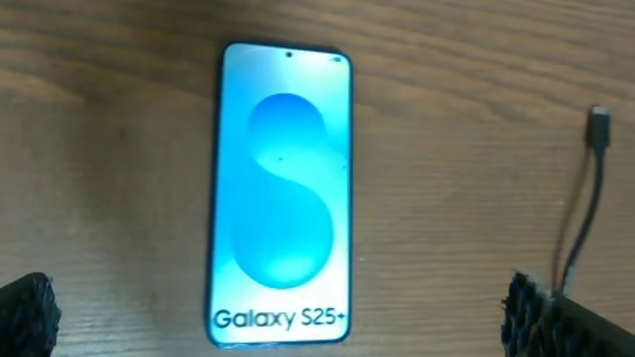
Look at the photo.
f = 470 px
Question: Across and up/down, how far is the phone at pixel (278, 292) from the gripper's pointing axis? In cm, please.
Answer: 0.5 cm to the left; 10.0 cm down

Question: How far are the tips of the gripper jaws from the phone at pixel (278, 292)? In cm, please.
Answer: 14.7 cm

